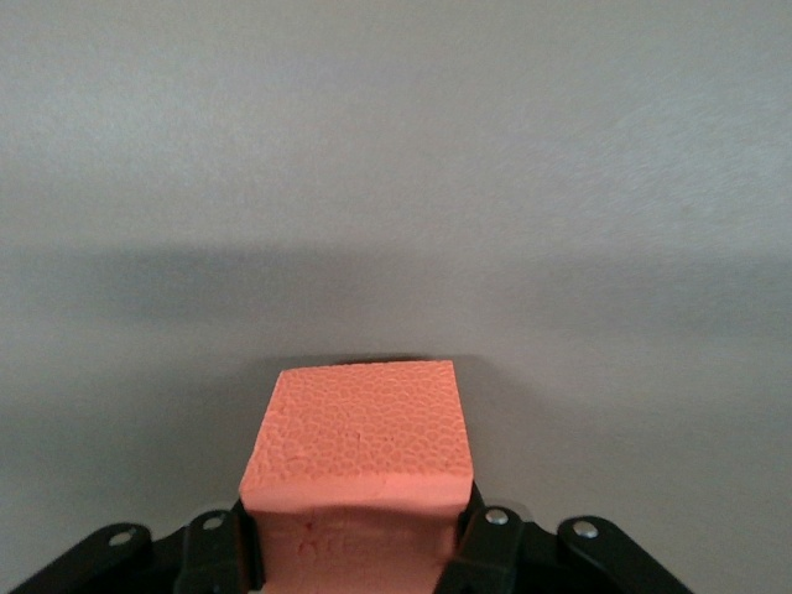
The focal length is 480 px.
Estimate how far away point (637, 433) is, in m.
0.179
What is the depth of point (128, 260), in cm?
18.9
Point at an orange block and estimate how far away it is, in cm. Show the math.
Pixel: (355, 485)
Endpoints: (243, 477), (472, 477)
Size in the image = 472 − 243 = 229 px
Real size ≈ 5.5 cm
Distance from the camera = focal length × real size ÷ size in the image = 480 × 5.5 ÷ 229 = 11.5 cm
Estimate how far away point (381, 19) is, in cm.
16.5
